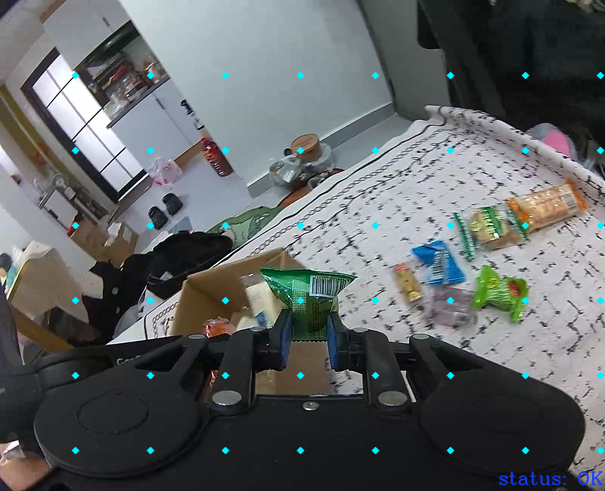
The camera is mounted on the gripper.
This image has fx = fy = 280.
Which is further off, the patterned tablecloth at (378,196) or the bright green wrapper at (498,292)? patterned tablecloth
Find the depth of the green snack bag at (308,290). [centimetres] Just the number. 13.6
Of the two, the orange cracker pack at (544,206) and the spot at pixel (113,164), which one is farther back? spot at pixel (113,164)
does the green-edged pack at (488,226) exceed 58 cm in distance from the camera No
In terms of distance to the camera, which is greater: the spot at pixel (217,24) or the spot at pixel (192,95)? spot at pixel (192,95)
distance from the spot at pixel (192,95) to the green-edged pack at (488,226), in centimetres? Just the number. 121.9
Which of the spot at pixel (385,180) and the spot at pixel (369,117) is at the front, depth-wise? spot at pixel (385,180)
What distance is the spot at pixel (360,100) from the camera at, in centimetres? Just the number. 129.5
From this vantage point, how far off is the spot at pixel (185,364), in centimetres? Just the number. 6.9
